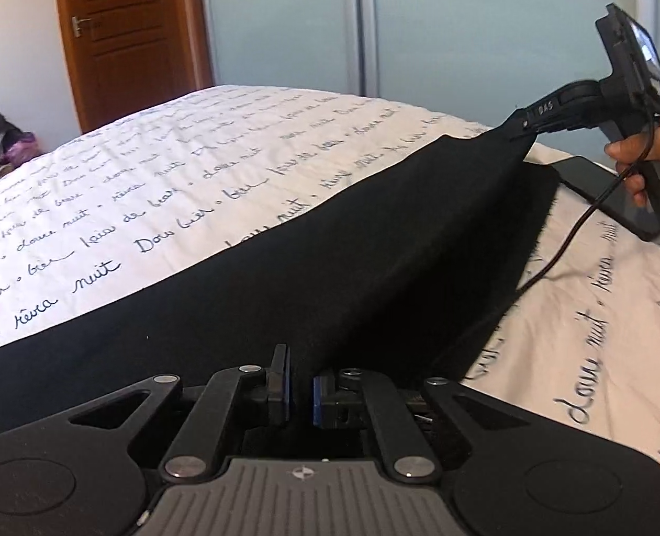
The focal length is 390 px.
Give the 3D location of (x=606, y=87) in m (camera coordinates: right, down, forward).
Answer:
(0.220, -0.139, 0.225)

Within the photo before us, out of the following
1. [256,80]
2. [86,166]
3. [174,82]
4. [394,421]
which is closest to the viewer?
[394,421]

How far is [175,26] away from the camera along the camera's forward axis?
2.133 meters

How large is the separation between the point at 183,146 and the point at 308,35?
0.782 m

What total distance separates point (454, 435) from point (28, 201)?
53.6 cm

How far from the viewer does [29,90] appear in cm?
162.9

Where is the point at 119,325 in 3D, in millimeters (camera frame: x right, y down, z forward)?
(-129, 36, 214)

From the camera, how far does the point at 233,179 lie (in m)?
0.380

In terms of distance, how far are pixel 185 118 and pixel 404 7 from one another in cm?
62.2

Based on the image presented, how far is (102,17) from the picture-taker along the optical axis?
5.687ft

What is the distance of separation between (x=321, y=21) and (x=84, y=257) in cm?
100.6

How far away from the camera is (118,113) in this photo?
2108mm

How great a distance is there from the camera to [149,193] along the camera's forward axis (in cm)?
37.3

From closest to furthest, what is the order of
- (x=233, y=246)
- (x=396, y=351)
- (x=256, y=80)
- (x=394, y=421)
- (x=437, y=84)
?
(x=394, y=421) < (x=396, y=351) < (x=233, y=246) < (x=437, y=84) < (x=256, y=80)

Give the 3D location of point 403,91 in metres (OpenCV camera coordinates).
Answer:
(0.198, -0.457, 0.934)

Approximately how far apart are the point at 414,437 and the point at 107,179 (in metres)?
0.472

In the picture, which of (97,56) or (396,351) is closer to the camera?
(396,351)

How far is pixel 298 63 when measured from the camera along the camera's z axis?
111.5cm

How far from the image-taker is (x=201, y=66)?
142.1cm

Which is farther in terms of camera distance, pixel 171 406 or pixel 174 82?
pixel 174 82

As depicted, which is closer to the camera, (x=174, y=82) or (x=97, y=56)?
(x=97, y=56)

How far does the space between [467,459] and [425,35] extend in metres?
0.982

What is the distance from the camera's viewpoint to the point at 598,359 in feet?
0.572
